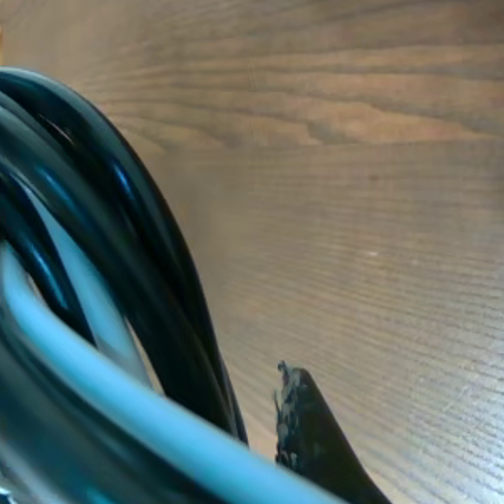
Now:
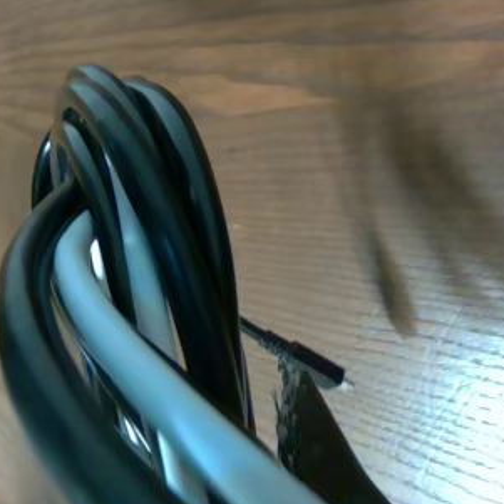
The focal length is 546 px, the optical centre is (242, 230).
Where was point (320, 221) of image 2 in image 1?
[466, 257]
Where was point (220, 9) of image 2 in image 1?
[370, 38]
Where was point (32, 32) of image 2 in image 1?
[172, 50]
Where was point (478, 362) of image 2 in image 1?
out of view
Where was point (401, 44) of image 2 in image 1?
out of view
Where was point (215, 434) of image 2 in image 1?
on the gripper
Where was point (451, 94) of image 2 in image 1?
out of view
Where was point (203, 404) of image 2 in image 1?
on the gripper
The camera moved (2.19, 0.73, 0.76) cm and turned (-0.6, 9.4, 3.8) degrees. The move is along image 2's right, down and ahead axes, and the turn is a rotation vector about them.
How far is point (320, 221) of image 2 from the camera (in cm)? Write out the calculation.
Match in image 1: (466, 257)
Lens distortion: small
With the camera's turn undone = (466, 257) rotated by (0.6, -9.4, -3.8) degrees = (368, 239)
Parallax in x = 368 − 320 = 48 px
Pixels from centre = 368 − 242 = 126 px
Depth = (focal length × move right − pixels from centre × move ahead) ÷ parallax = (546 × 2.19 − 126 × 0.76) ÷ 48 = (1195.74 − 95.76) ÷ 48 = 1099.98 ÷ 48 = 22.9 cm
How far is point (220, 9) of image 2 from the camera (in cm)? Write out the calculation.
Match in image 1: (370, 38)
Lens distortion: small
With the camera's turn undone = (370, 38) rotated by (0.6, -9.4, -3.8) degrees = (266, 31)
Parallax in x = 266 − 220 = 46 px
Pixels from centre = 266 − 242 = 24 px
Depth = (focal length × move right − pixels from centre × move ahead) ÷ parallax = (546 × 2.19 − 24 × 0.76) ÷ 46 = (1195.74 − 18.24) ÷ 46 = 1177.5 ÷ 46 = 25.6 cm
